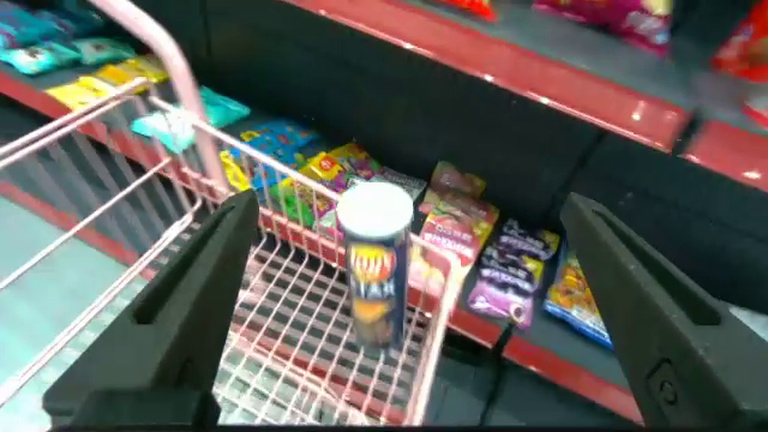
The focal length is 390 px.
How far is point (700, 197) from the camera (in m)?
0.679
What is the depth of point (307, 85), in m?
0.850
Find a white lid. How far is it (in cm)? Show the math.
Position in the image: (375, 208)
Edge pixels: (336, 209), (412, 209)
Apparent size = 412 - 336 = 76 px
Real size ≈ 6.9 cm
Depth = focal length · real size / apparent size = 390 · 6.9 / 76 = 35.4 cm
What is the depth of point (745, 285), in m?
0.743
